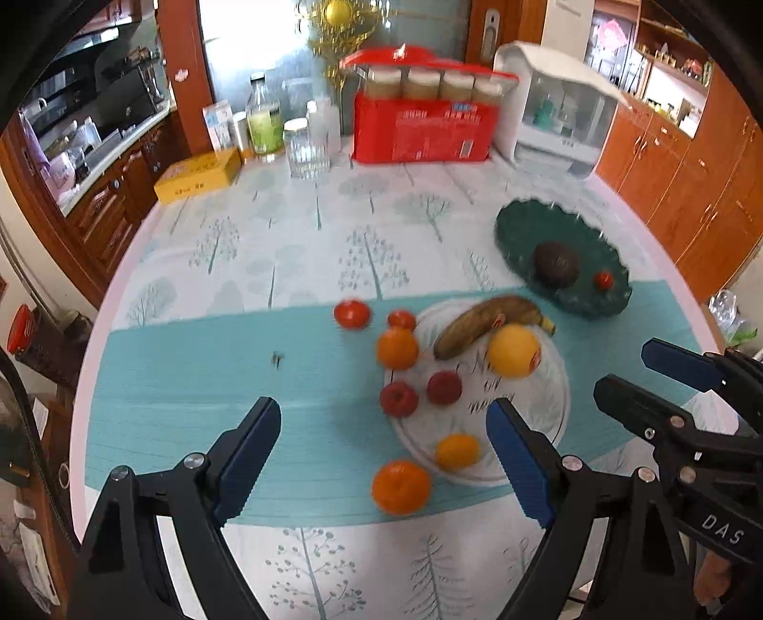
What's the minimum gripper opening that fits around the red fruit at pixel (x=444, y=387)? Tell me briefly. I'd put it at 3.2 cm.
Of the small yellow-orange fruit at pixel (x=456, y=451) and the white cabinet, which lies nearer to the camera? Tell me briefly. I'd say the small yellow-orange fruit.
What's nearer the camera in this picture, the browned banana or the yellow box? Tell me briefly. The browned banana.
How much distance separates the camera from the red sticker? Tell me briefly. Somewhere near 24.7 cm.
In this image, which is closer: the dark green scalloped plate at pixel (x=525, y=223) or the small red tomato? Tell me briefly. The small red tomato is closest.
